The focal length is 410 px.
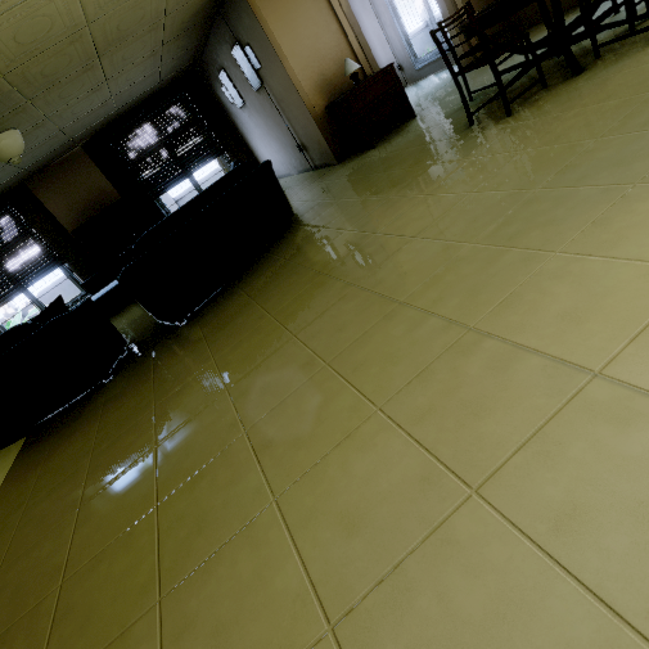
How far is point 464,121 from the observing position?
4.23 metres

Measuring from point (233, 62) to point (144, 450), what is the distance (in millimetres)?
7057

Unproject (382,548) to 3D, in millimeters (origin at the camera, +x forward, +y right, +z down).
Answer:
(1153, 155, 605)

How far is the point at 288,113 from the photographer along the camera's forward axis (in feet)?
21.5

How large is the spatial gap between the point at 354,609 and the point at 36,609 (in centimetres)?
154

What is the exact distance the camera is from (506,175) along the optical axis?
2617mm

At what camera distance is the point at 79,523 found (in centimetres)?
210

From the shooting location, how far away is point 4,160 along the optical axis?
14.2 ft

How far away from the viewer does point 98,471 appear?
246cm

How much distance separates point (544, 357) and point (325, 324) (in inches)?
48.1

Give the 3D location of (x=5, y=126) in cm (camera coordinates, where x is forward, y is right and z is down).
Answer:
(498, -408, -254)

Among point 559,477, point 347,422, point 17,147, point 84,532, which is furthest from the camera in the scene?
point 17,147

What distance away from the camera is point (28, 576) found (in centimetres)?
197

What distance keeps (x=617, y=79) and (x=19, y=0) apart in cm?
450

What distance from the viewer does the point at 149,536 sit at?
172 cm

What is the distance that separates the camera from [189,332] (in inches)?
144

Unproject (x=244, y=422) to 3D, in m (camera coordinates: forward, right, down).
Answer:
(2.01, -0.39, 0.47)

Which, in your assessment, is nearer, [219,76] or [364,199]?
[364,199]

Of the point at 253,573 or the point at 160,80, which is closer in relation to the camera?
the point at 253,573

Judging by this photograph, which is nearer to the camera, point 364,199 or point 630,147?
point 630,147

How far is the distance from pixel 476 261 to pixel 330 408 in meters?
1.01

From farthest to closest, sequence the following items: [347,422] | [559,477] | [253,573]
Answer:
[347,422] → [253,573] → [559,477]

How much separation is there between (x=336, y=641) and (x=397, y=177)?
3690 millimetres
